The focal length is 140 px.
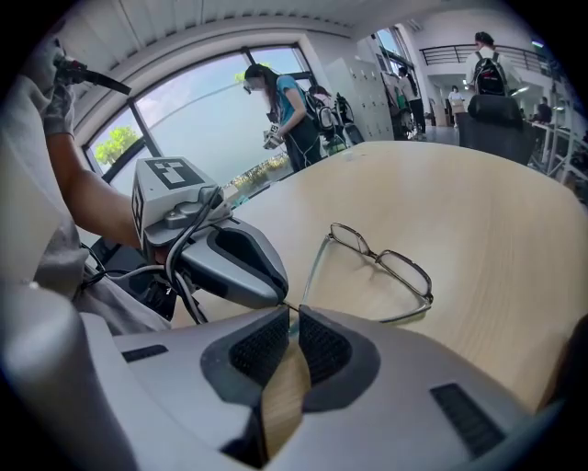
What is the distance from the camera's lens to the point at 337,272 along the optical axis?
0.155 m

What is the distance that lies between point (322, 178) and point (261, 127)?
6.618 ft

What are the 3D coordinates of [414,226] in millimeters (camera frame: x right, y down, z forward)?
(170, -15, 158)

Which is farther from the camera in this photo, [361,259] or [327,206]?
[327,206]

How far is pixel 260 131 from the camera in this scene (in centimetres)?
173.9

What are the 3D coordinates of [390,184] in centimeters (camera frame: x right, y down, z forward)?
(20.8, -11.4, 25.3)

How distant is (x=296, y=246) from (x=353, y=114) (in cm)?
244.8

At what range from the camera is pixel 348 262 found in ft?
0.519

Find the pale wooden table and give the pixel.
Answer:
(478, 212)

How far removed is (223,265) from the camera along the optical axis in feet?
0.374

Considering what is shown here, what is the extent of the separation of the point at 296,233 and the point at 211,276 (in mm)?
167

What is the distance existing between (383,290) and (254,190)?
226.4 cm

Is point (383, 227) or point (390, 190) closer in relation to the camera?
point (383, 227)

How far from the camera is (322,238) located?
8.39 inches

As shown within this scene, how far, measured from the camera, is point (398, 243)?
0.497 ft

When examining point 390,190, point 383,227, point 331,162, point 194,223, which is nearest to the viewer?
point 194,223

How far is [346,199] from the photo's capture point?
0.890 feet

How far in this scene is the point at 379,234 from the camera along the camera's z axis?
0.571 feet
